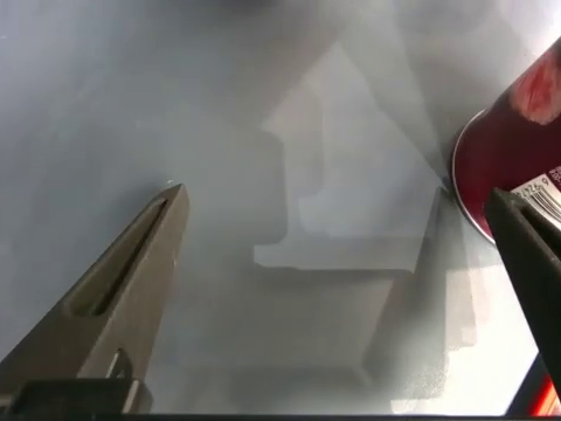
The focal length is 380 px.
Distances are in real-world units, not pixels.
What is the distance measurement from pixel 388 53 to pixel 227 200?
0.315 feet

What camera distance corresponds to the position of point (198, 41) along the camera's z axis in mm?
175

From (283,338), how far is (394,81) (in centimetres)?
11.5

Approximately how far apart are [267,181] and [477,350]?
9.9cm

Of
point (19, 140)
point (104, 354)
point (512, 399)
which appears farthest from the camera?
point (19, 140)

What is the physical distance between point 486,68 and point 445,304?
0.345 feet

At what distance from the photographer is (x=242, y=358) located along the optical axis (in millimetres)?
134

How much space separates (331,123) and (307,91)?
0.059 feet

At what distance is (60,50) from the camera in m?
0.178

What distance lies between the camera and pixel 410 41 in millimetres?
170

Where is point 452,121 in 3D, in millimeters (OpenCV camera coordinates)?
(72, -37, 157)

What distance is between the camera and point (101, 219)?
15.3 centimetres

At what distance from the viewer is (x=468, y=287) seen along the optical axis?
137 millimetres

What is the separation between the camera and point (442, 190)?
14.8cm

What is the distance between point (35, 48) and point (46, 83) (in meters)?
0.020

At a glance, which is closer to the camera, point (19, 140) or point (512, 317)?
point (512, 317)

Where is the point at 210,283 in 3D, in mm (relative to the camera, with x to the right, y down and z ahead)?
(-25, 27, 143)

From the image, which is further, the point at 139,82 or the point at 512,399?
the point at 139,82

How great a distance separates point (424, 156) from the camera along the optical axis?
0.153 metres

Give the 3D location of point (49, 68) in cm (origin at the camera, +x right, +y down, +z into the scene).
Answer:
(-9.9, -6.1, 17.5)

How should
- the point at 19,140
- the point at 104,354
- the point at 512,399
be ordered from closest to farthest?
the point at 104,354 → the point at 512,399 → the point at 19,140

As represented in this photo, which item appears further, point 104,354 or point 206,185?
point 206,185

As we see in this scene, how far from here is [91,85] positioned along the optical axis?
0.562 feet
